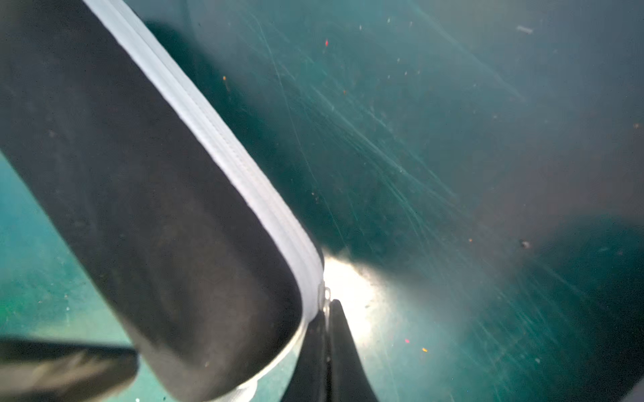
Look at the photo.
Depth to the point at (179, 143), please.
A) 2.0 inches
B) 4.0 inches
B) 4.0 inches
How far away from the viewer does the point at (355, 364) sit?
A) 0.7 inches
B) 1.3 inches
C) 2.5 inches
C) 2.5 inches
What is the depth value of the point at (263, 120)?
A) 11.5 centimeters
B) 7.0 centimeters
A) 11.5 centimeters
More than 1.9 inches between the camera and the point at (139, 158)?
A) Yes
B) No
A) Yes
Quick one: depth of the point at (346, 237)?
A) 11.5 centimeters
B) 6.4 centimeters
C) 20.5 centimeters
A) 11.5 centimeters
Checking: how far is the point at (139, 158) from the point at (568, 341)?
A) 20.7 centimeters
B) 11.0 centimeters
A) 20.7 centimeters
